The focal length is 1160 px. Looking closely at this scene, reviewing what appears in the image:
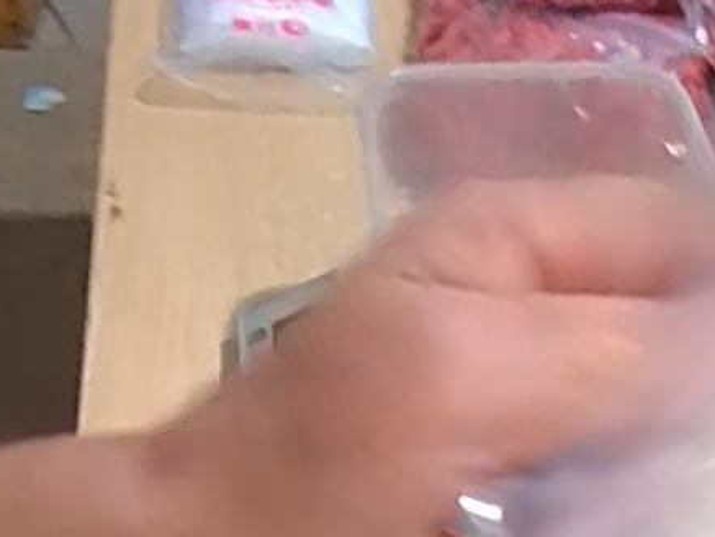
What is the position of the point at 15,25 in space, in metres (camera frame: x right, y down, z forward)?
(-0.665, -0.472, 2.267)

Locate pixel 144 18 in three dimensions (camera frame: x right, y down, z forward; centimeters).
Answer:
(-17.6, -20.6, 96.7)

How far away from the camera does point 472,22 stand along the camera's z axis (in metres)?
0.86

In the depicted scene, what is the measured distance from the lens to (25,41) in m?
2.29

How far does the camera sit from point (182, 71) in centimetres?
90.2

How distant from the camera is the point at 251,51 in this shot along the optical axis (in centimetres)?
90.0

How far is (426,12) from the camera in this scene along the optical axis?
916 millimetres

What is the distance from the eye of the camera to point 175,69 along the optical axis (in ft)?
2.96

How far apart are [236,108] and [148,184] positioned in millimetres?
100

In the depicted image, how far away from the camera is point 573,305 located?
0.18m

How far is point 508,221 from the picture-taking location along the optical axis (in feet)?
0.63

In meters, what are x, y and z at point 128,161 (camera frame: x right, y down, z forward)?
(-0.184, -0.086, 0.934)

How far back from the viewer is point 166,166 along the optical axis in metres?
0.94
